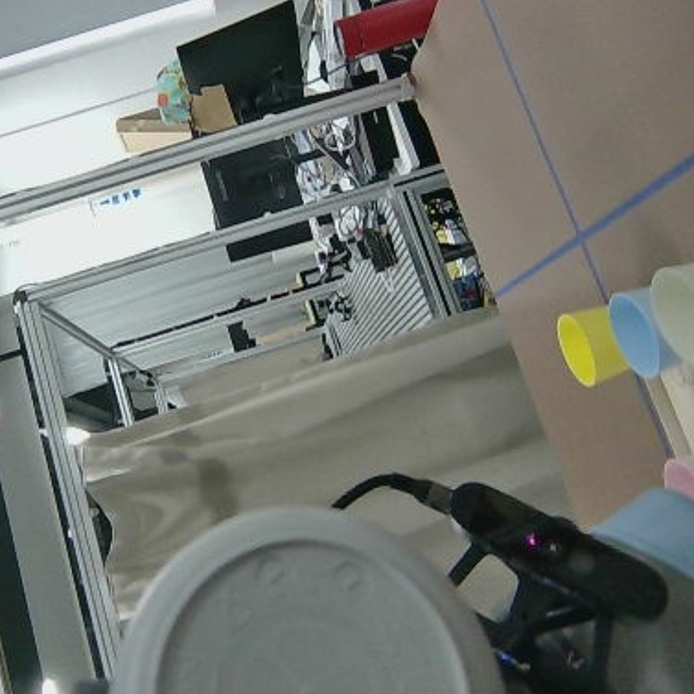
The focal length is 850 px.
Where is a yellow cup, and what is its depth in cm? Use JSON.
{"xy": [588, 345], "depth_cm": 85.6}
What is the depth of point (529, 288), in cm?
122.2
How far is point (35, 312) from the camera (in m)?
2.084
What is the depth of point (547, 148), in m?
1.013
